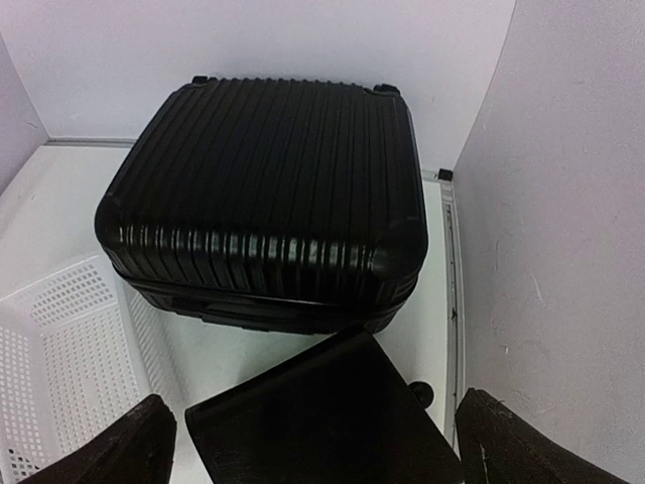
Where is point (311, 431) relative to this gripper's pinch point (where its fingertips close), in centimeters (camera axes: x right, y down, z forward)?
(-0.3, 10.4, 16.4)

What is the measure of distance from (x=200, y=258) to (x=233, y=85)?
12.32 inches

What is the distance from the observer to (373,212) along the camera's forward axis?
34.7 centimetres

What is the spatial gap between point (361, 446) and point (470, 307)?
0.34m

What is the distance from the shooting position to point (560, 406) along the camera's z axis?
0.25 metres

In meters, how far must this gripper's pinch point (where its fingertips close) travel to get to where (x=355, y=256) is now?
0.24

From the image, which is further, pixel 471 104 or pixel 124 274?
pixel 471 104

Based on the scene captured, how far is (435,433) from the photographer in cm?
25.7

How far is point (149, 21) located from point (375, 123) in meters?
0.49

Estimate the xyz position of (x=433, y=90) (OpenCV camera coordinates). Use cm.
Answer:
(21.9, -28.3, 57.4)

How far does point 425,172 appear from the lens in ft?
2.40

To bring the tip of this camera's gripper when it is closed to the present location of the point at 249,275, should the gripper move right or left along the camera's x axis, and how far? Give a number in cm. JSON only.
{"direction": "left", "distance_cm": 6.9}

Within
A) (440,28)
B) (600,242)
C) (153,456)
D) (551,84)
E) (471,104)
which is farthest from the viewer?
(471,104)

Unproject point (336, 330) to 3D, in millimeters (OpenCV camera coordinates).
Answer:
(28, 116, 453)

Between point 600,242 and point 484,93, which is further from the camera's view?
point 484,93

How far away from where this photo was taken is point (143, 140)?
42.0cm

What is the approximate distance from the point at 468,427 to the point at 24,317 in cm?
64.2

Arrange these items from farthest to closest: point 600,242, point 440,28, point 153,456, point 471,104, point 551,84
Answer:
1. point 471,104
2. point 440,28
3. point 551,84
4. point 600,242
5. point 153,456

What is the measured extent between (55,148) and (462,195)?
3.393ft

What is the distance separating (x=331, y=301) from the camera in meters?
0.37

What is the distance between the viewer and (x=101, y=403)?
16.31 inches

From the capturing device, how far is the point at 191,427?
255 millimetres

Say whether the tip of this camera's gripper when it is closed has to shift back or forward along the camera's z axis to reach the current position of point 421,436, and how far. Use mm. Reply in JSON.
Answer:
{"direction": "forward", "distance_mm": 162}

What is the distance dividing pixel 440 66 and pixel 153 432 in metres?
0.64

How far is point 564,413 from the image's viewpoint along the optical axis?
237mm

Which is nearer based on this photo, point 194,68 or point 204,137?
point 204,137

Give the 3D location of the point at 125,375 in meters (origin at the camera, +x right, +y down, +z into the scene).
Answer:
(-0.286, 0.200, 0.444)
